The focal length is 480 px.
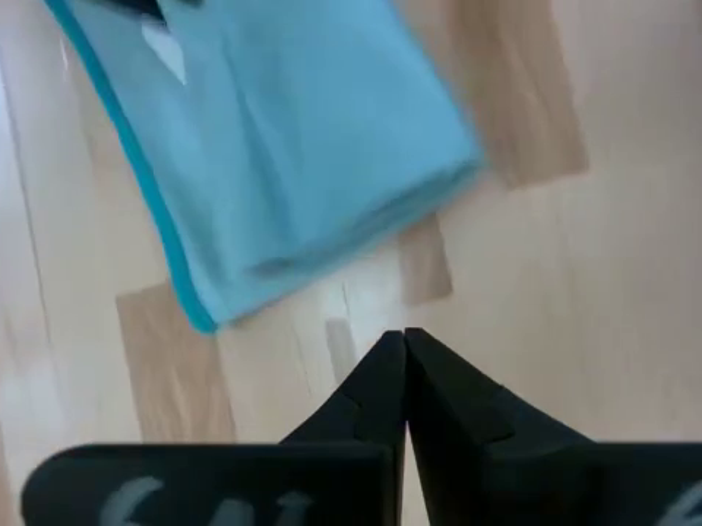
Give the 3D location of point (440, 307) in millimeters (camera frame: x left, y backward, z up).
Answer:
(-27, -141, -13)

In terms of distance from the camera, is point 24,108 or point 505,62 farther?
point 24,108

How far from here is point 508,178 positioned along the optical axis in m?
0.133

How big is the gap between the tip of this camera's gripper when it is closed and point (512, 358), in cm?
4.3

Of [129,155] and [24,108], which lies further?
[24,108]

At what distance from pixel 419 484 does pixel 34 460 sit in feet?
0.586

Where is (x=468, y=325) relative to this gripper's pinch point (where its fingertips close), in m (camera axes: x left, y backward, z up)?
(-0.023, -0.029, 0.002)

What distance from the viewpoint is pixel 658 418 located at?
0.120m

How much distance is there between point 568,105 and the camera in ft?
0.417

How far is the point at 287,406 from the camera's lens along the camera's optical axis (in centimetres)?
16.2

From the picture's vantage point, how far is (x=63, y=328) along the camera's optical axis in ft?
0.665

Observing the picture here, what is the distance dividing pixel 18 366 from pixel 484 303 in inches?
8.23

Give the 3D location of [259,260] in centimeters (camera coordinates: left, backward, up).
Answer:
(2.8, -14.8, 0.1)

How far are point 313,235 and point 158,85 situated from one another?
0.082 metres

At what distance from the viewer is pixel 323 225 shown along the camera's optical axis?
0.137 meters

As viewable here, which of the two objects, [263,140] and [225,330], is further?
[225,330]

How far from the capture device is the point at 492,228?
13.5 centimetres

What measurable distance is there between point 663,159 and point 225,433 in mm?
162

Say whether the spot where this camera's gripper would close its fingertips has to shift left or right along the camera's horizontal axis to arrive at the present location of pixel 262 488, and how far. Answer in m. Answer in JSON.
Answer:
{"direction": "left", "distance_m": 0.018}

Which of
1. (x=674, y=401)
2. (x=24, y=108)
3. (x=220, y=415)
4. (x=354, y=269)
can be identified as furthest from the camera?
(x=24, y=108)

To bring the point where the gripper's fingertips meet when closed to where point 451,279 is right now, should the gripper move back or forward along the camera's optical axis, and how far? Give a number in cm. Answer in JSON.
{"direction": "forward", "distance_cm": 3.1}

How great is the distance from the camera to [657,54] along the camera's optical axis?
11.9cm

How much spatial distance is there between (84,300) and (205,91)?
109 millimetres

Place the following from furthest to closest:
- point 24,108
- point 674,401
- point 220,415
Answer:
point 24,108 > point 220,415 > point 674,401

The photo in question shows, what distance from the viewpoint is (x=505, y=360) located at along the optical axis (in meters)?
0.135

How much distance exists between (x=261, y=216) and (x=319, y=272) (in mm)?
27

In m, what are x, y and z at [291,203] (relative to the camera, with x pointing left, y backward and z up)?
(0.017, -0.139, 0.017)
